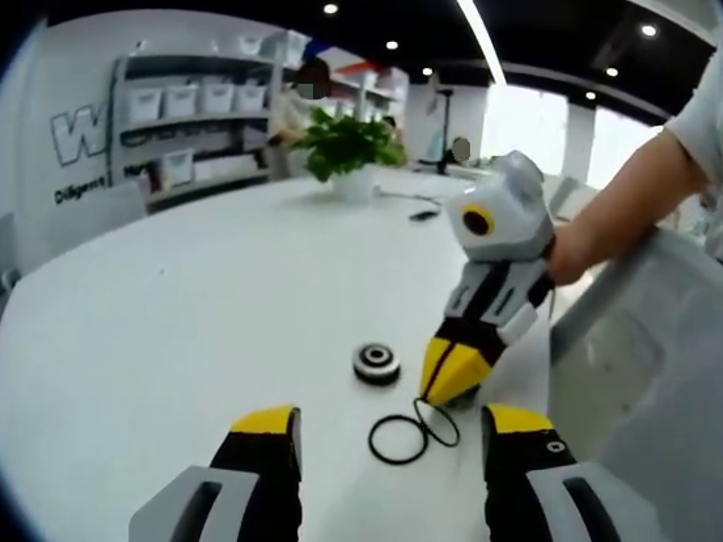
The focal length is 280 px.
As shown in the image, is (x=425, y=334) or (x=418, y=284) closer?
(x=425, y=334)

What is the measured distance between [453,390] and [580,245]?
17.8 cm

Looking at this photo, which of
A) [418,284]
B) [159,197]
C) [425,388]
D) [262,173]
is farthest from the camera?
[262,173]

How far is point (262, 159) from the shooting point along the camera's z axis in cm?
257.5

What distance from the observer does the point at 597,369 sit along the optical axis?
201 mm

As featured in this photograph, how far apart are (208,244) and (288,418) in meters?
0.551

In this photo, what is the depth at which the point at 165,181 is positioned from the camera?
1.770 metres

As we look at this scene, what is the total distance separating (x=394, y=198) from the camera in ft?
3.237

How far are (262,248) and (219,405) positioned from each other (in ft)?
1.196

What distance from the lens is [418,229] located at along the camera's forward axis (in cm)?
64.9

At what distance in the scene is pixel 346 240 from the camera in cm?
56.6

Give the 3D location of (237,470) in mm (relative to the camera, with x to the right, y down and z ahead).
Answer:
(-37, 55, 58)

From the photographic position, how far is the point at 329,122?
82.1cm

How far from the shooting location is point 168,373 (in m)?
0.220

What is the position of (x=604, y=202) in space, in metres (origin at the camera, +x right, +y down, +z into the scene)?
(0.247, -0.075, 0.199)

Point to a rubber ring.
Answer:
[438, 423]

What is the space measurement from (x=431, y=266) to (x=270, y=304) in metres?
0.267
